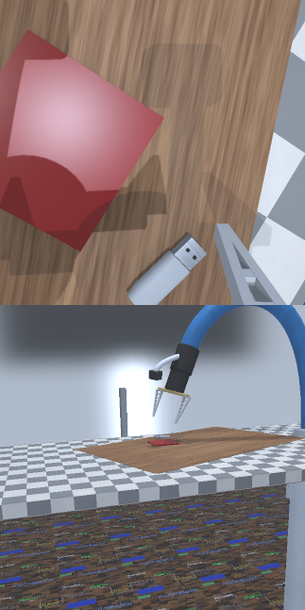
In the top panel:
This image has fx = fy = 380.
The TCP must translate sideways to align with the tile at 51,142, by 2.0 centimeters left.
Along the gripper's pointing direction, the tile at 51,142 lies ahead of the fingertips by 6.0 centimeters.
